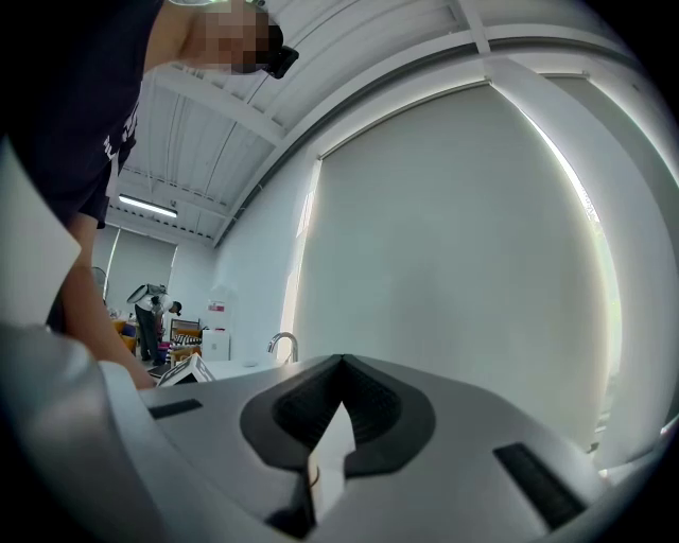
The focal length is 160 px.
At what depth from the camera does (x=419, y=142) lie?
75.8cm

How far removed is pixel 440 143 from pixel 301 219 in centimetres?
104.7

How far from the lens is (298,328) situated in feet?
3.32

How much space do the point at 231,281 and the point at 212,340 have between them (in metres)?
0.93

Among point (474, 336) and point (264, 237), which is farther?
point (264, 237)

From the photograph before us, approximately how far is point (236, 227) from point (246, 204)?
0.61m

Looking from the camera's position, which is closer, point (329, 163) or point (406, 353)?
point (406, 353)

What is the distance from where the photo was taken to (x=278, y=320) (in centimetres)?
99.3

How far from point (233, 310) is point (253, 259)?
2.142ft

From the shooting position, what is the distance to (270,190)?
1.77 metres

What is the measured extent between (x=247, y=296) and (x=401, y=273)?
1.46 metres

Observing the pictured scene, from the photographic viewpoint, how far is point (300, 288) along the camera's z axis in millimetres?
1079

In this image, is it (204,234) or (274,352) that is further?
(204,234)

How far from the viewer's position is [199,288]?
343.7 centimetres

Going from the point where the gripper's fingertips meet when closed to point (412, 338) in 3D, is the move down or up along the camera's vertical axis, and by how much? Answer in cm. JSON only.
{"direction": "down", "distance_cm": 20.7}

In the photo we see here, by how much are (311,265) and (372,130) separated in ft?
4.00

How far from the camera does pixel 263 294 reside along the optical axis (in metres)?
1.23

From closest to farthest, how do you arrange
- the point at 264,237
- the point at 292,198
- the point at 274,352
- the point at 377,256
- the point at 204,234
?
1. the point at 377,256
2. the point at 274,352
3. the point at 292,198
4. the point at 264,237
5. the point at 204,234

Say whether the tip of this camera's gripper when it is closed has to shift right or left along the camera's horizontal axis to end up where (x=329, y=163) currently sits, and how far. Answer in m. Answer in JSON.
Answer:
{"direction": "left", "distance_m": 0.104}

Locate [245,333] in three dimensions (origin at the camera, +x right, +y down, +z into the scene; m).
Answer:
(-0.921, 0.571, 1.360)

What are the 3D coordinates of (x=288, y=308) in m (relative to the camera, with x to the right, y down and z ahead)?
(-0.347, 0.220, 1.002)

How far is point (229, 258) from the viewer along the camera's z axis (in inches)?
97.41

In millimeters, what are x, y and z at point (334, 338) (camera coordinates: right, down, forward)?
(-36, 348, 830)

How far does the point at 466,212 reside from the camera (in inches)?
21.76

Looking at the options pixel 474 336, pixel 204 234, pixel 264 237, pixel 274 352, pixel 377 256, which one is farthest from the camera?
pixel 204 234

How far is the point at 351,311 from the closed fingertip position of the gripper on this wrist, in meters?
0.71

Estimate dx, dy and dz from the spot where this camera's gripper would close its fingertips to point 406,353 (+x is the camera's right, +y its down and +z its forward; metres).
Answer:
(0.272, 0.269, 0.479)
